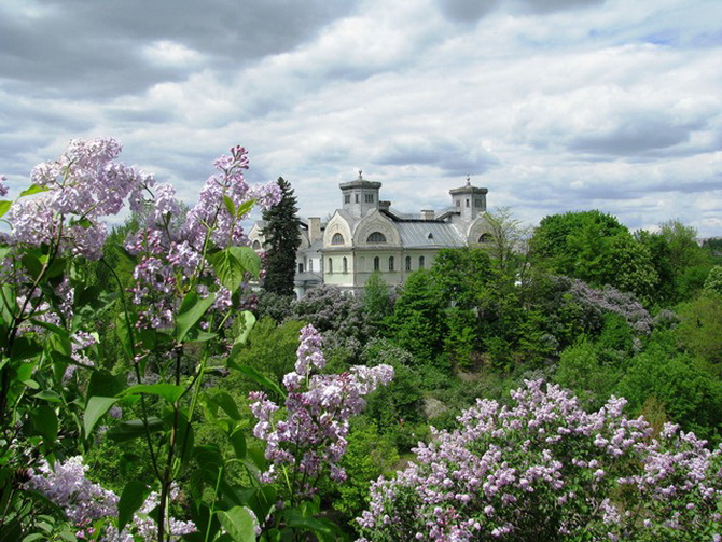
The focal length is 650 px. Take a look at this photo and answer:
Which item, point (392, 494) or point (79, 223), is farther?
point (392, 494)

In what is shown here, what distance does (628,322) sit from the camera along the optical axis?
32812 mm

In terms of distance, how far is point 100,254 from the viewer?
216 centimetres

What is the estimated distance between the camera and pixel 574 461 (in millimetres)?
7703

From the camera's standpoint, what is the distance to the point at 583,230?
1703 inches

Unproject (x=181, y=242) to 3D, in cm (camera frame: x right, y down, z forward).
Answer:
(-62, -10, 224)

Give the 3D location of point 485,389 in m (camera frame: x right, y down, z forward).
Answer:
(4.80, 4.57, 25.00)

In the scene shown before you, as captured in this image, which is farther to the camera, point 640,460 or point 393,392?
point 393,392

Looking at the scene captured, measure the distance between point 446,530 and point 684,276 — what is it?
43.4 m

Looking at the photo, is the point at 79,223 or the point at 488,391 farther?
the point at 488,391

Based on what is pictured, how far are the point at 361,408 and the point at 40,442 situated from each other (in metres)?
1.23

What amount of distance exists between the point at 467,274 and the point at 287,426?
95.5ft

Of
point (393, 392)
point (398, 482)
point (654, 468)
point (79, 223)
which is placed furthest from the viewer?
point (393, 392)

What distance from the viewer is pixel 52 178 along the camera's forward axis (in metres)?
2.22

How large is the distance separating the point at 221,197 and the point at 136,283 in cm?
42

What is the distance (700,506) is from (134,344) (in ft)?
24.3

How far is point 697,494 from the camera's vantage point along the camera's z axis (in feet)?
24.1

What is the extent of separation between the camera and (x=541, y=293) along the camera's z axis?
105ft

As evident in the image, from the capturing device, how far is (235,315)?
2.18 metres

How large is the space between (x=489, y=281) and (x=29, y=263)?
2959cm

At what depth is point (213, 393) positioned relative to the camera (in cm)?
195

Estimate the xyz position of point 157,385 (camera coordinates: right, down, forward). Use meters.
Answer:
(-0.47, 0.27, 1.51)

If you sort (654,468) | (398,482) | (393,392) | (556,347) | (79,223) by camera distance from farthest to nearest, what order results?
(556,347), (393,392), (398,482), (654,468), (79,223)
